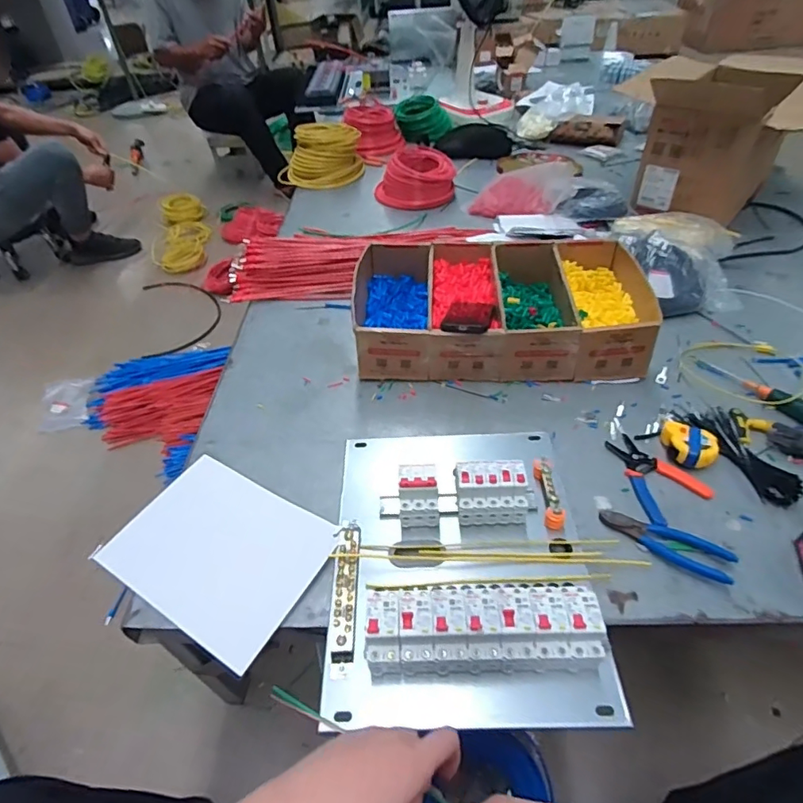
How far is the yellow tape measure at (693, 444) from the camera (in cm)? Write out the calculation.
Edges: (659, 437), (718, 456)
Physical size across the line of sight: about 9.8 cm
Size in pixels = sqrt((718 - 659)^2 + (456 - 437)^2) = 62 px
Focal length: about 510 px
Depth = focal length * physical size / size in pixels = 510 * 9.8 / 62 = 80.6 cm
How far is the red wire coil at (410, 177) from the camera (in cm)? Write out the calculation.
Edges: (374, 189), (455, 189)
Physical size across the line of sight: about 24.6 cm
Size in pixels = 455 - 374 = 81 px
Depth = focal length * physical size / size in pixels = 510 * 24.6 / 81 = 154.9 cm
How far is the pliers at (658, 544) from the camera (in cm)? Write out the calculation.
Edges: (605, 526), (731, 577)
Physical size across the line of sight: about 18.4 cm
Size in pixels = sqrt((731 - 605)^2 + (577 - 526)^2) = 136 px
Depth = focal length * physical size / size in pixels = 510 * 18.4 / 136 = 69.0 cm
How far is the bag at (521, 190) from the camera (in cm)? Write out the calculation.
Edges: (476, 195), (574, 188)
Physical size across the line of sight: about 27.5 cm
Size in pixels = sqrt((574 - 476)^2 + (195 - 188)^2) = 98 px
Depth = focal length * physical size / size in pixels = 510 * 27.5 / 98 = 143.1 cm
